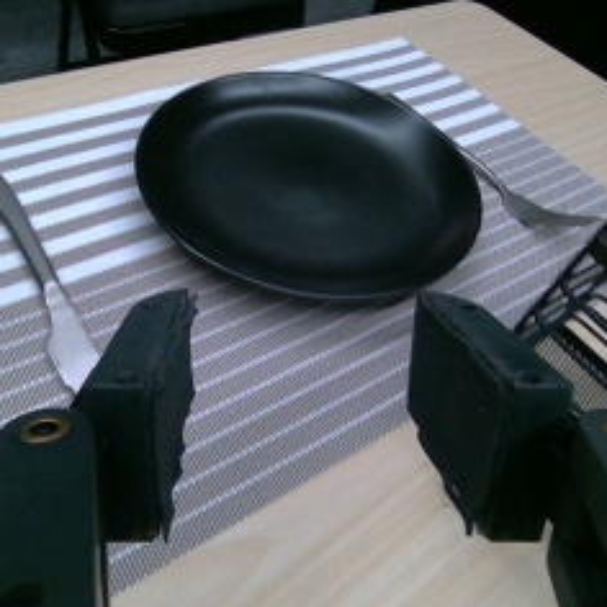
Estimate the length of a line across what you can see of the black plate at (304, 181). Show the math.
True span: about 20.6 cm
Opposite edges: (138, 152), (478, 220)
Span in the image = sqrt((478 - 138)^2 + (220 - 152)^2) = 347 px
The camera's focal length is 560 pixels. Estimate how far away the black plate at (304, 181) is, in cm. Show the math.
Depth = focal length * true span / span in the image = 560 * 20.6 / 347 = 33.2 cm
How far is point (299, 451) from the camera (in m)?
0.256
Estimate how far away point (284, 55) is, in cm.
47.2
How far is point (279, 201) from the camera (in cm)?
34.6
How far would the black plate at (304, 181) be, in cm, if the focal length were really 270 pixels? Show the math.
Depth = focal length * true span / span in the image = 270 * 20.6 / 347 = 16.0 cm
